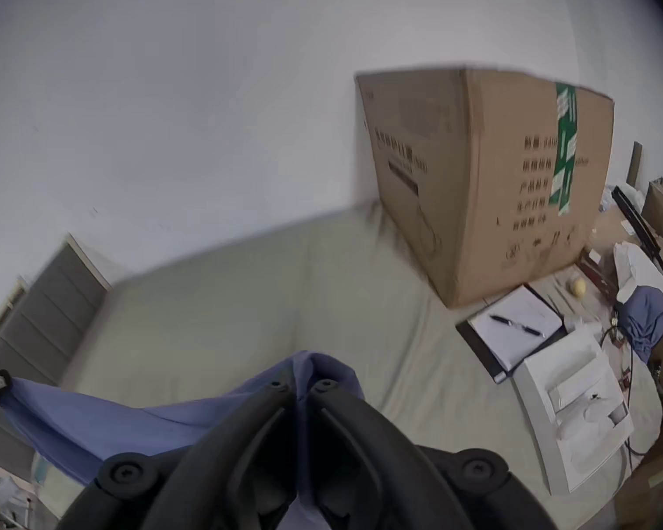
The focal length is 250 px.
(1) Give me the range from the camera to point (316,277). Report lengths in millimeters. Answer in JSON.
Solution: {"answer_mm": 749}
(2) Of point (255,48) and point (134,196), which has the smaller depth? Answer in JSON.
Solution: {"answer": "point (255,48)"}
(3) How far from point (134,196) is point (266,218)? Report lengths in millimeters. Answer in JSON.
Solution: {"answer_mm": 600}
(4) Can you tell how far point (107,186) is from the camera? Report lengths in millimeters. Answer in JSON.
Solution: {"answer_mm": 741}
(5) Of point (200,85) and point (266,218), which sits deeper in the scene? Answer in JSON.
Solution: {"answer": "point (266,218)"}
